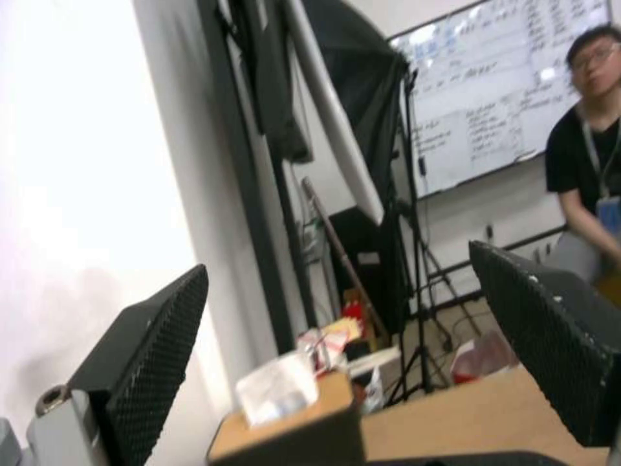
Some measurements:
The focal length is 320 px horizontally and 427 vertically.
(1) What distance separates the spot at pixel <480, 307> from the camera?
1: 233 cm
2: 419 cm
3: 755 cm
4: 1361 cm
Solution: 1: 233 cm
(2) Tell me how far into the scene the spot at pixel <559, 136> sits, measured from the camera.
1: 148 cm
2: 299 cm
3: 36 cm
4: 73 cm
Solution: 1: 148 cm
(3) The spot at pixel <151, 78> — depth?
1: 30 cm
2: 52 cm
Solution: 2: 52 cm
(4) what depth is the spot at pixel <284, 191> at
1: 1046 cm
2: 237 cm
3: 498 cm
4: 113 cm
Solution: 4: 113 cm
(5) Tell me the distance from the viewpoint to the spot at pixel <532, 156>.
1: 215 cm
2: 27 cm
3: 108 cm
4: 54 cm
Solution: 1: 215 cm
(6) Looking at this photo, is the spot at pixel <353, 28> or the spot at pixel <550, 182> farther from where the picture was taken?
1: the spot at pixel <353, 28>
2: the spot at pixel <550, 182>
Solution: 2: the spot at pixel <550, 182>
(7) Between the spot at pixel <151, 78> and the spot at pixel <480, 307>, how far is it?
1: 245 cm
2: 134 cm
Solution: 1: 245 cm
